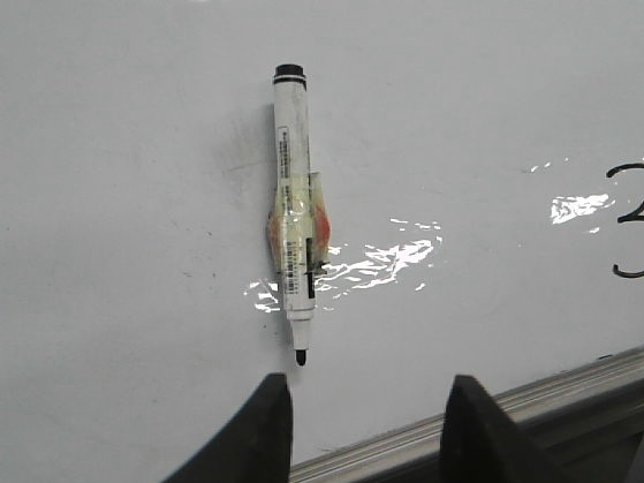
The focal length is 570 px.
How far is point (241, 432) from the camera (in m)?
0.087
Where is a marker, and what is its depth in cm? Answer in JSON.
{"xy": [297, 221], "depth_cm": 25.5}
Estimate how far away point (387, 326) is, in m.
0.291
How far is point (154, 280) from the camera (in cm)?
26.5
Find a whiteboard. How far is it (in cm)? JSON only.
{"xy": [472, 123], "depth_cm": 30.3}
